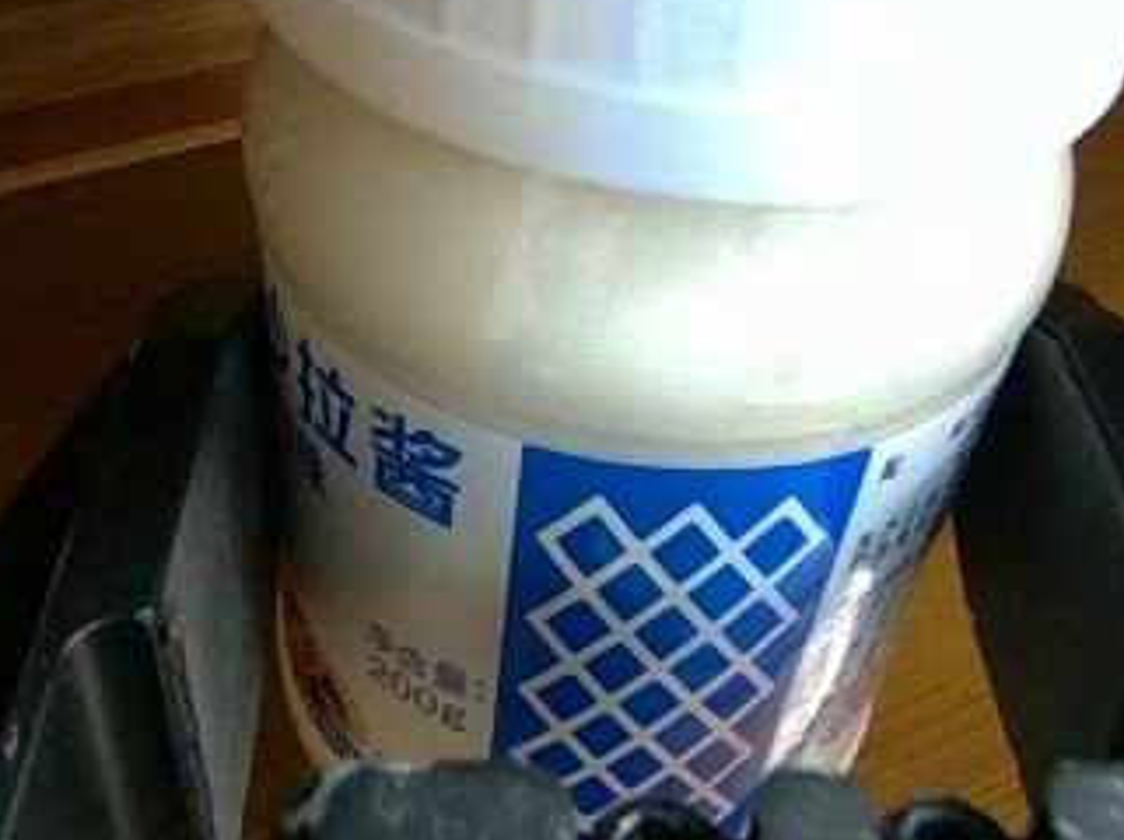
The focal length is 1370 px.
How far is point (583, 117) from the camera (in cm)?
6.2
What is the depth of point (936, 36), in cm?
6.1
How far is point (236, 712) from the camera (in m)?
0.083
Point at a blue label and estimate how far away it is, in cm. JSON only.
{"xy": [667, 586], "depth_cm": 7.9}
